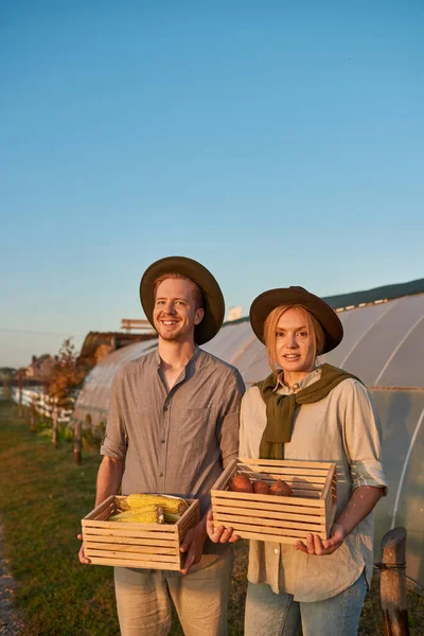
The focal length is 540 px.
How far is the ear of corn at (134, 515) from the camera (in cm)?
218.6
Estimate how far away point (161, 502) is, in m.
2.230
